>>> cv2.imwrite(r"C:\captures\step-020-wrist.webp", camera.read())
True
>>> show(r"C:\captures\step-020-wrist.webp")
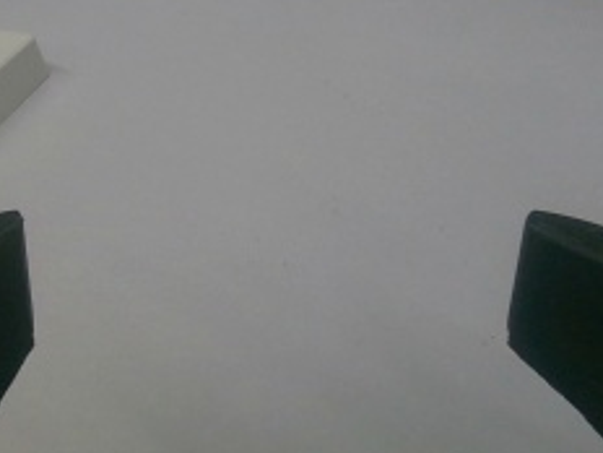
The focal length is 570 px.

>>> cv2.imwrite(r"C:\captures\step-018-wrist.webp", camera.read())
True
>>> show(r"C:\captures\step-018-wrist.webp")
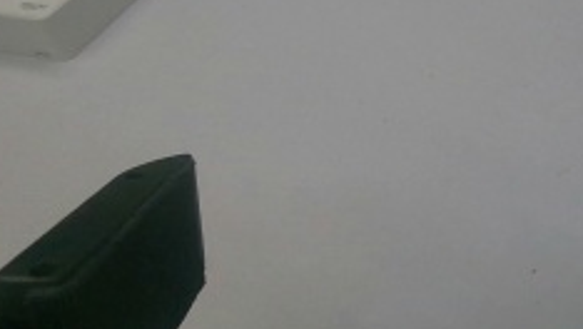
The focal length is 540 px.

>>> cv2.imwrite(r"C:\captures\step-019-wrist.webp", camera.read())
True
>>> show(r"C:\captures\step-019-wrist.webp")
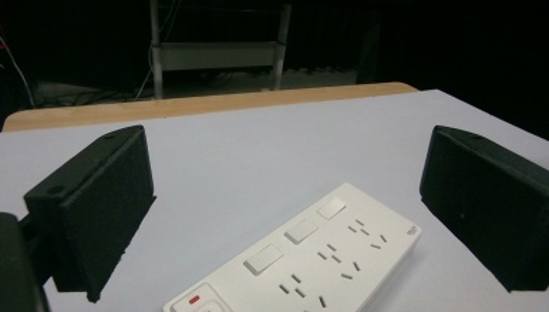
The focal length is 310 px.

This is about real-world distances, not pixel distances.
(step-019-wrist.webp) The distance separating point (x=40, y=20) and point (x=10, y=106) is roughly 66.2 centimeters.
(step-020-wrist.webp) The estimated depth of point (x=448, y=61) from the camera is 30.0 centimeters.
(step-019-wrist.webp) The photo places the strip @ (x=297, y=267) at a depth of 23.3 centimeters.
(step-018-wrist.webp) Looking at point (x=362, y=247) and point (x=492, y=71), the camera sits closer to point (x=362, y=247).
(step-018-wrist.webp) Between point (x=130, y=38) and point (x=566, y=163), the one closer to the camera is point (x=566, y=163).
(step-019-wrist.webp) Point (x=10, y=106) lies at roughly 125.1 centimeters from the camera.
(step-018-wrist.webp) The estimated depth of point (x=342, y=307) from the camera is 16.1 centimeters.
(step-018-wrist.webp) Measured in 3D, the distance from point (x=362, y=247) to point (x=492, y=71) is 10.0 centimeters.
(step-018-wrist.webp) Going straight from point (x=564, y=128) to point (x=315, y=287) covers 10.9 centimeters.
